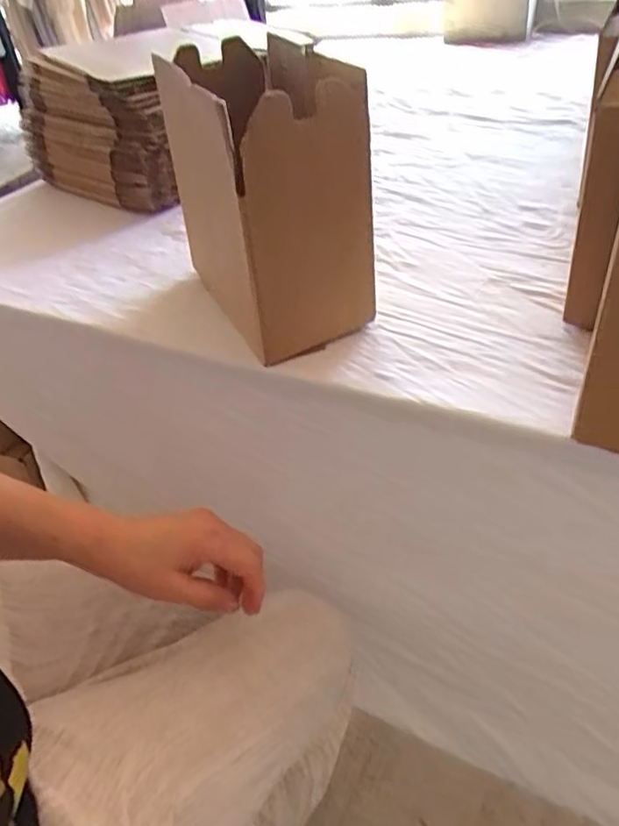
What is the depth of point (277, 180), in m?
0.46
